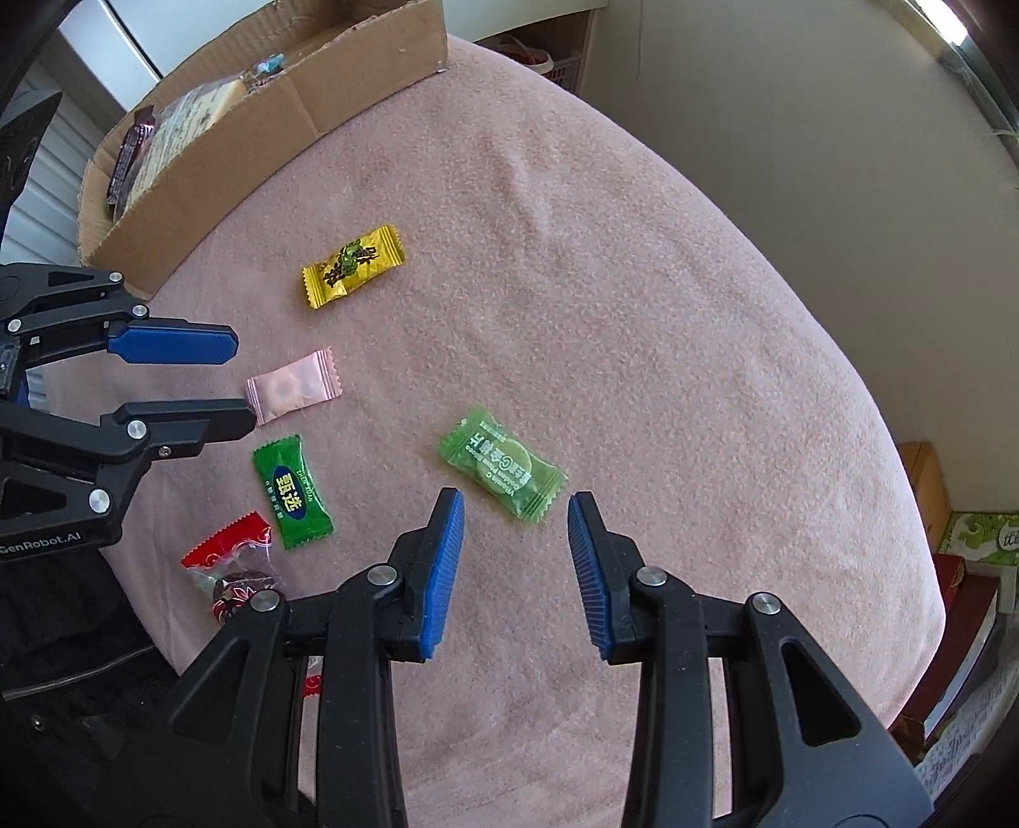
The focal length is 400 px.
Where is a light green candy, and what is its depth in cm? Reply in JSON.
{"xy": [502, 469], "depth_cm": 14.9}
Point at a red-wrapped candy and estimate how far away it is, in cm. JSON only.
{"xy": [232, 564], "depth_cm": 12.9}
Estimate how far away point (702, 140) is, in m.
0.448
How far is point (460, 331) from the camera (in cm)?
16.1
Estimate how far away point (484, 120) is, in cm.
17.6
